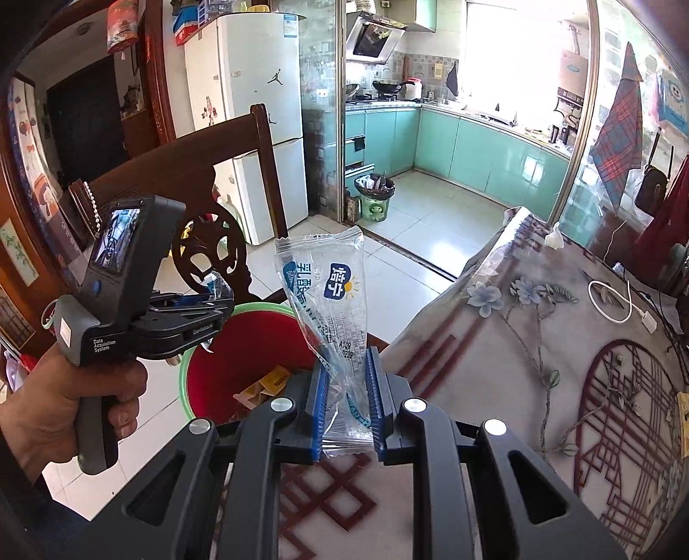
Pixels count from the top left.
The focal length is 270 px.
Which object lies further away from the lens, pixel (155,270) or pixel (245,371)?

pixel (245,371)

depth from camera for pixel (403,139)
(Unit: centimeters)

221.0

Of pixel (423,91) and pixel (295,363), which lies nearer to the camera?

pixel (295,363)

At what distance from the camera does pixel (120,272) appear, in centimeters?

10.8

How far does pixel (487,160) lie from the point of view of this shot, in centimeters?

200.7

